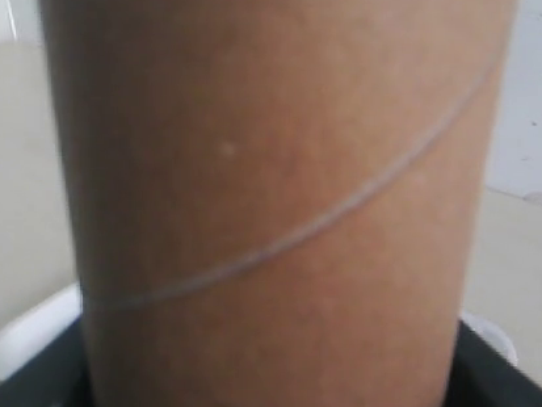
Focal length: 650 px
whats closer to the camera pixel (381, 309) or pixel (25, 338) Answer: Pixel (381, 309).
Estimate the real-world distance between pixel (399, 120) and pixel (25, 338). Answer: ~39.4 centimetres.
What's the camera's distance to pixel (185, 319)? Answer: ~6.8 centimetres.
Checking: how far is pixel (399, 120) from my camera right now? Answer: ~6.0 centimetres.
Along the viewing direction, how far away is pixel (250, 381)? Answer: ~7.0 centimetres.
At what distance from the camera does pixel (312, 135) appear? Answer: ~5.8 centimetres.
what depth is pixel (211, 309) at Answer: ~6.6 centimetres.
